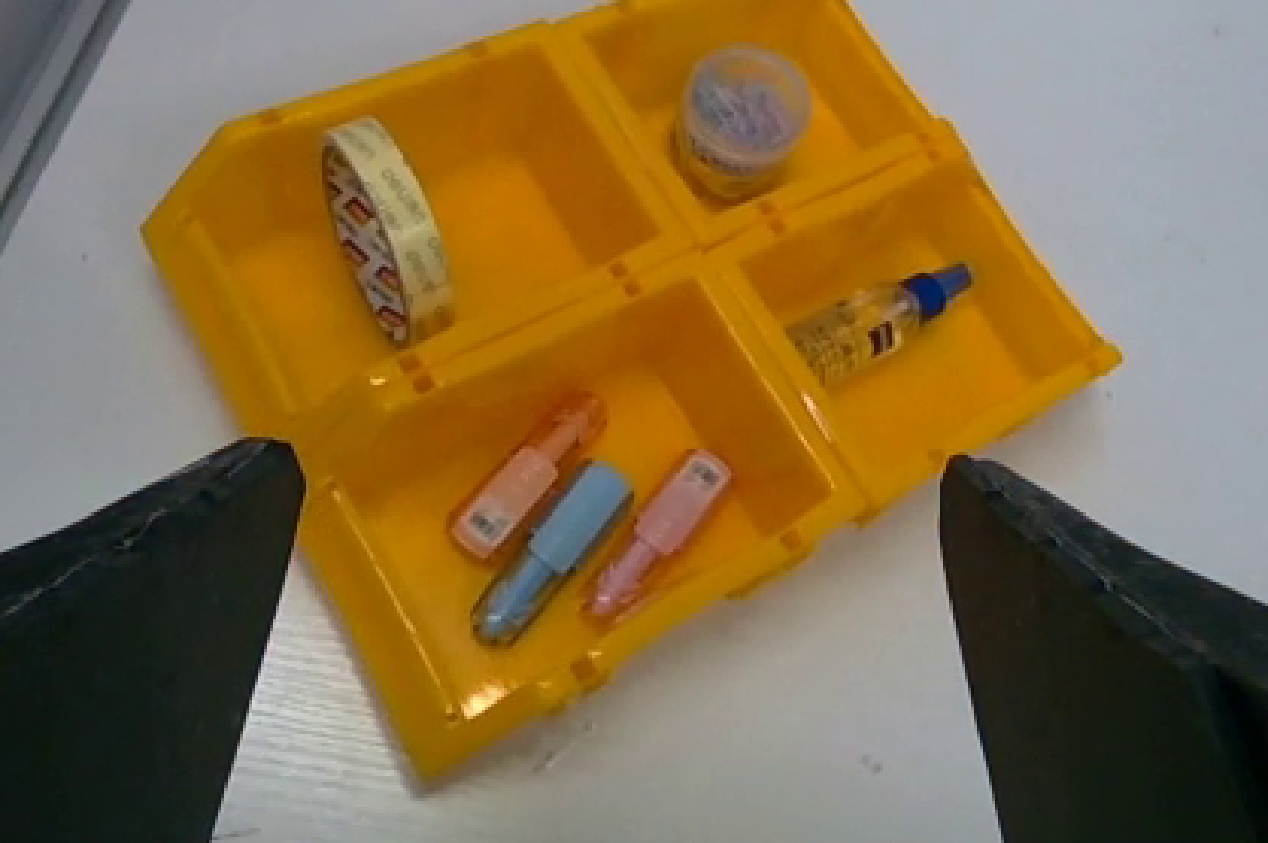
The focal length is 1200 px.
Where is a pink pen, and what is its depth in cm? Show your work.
Pixel: (684, 501)
Edge pixels: (591, 616), (719, 458)
Span in pixels = sqrt((719 - 591)^2 + (616 - 458)^2) = 203 px
Real span: about 8.4 cm
Depth = focal length * real span / span in pixels = 1200 * 8.4 / 203 = 49.7 cm
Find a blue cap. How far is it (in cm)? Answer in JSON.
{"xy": [935, 289], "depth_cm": 54.8}
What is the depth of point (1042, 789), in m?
0.109
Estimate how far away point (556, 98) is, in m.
0.493
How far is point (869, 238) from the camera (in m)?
0.543
